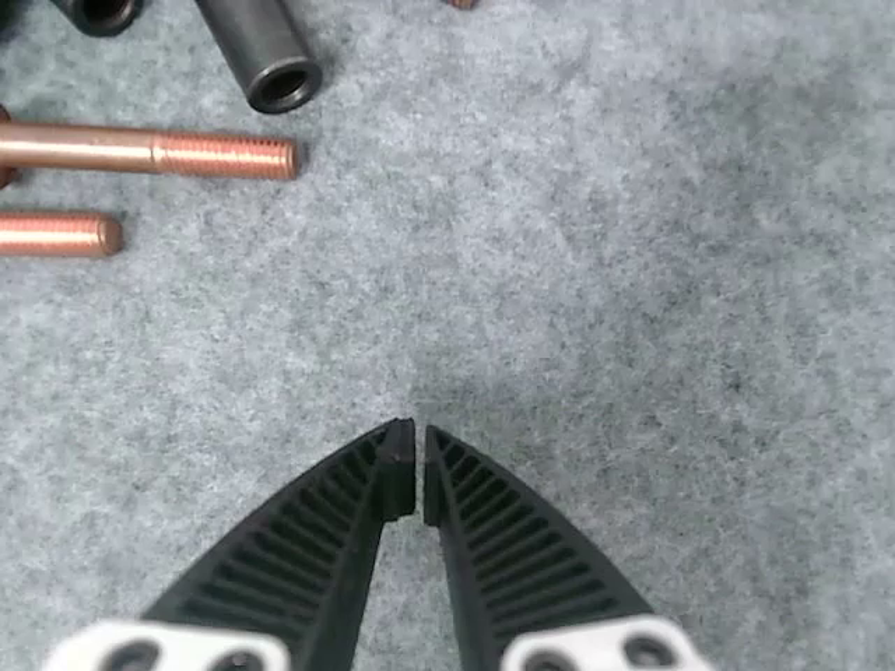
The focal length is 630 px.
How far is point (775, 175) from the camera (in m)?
0.15
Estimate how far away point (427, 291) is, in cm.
14.3
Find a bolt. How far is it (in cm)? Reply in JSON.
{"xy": [147, 148], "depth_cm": 13.6}
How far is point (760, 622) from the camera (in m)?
0.14
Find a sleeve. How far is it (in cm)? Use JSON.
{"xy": [259, 53], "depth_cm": 13.3}
